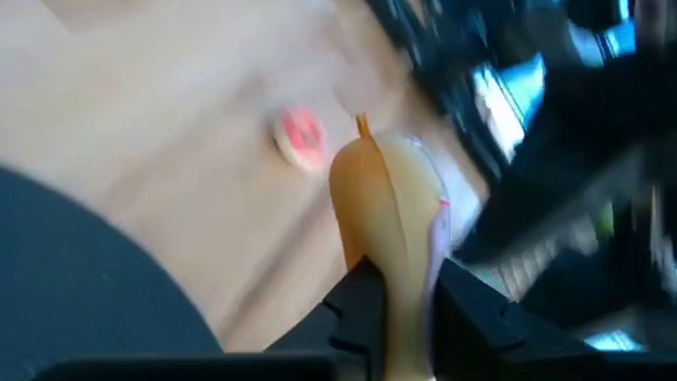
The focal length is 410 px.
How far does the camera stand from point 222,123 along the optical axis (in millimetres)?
301

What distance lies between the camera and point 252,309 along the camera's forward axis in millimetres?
269

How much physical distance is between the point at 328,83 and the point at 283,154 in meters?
0.11

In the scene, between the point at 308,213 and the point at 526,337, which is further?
the point at 308,213

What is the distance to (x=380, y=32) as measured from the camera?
20.79 inches

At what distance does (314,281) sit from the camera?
1.027 ft

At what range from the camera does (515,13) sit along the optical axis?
451 millimetres

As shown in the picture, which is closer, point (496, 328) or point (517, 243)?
point (496, 328)

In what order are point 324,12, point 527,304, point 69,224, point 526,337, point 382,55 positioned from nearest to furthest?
point 526,337 < point 527,304 < point 69,224 < point 324,12 < point 382,55

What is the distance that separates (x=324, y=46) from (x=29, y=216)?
0.31 meters

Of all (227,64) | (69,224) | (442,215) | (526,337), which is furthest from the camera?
(227,64)

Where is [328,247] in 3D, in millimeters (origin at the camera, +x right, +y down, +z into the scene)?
(-8, 46, 336)

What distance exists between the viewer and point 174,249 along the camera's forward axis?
0.808 ft

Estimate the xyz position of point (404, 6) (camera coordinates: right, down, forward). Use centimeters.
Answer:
(8.8, -24.2, 54.0)

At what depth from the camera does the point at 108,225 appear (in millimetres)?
225

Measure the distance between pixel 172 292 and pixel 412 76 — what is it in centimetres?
42.6

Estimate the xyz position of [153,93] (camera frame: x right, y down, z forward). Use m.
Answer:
(-0.118, -0.062, 0.270)

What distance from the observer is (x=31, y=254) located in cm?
19.7

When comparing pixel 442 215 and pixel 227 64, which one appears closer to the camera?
pixel 442 215

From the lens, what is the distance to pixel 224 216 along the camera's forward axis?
0.28 m

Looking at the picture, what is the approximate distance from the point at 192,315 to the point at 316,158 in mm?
162

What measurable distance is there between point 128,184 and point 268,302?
11.4 centimetres

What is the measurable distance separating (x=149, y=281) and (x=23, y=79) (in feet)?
0.40
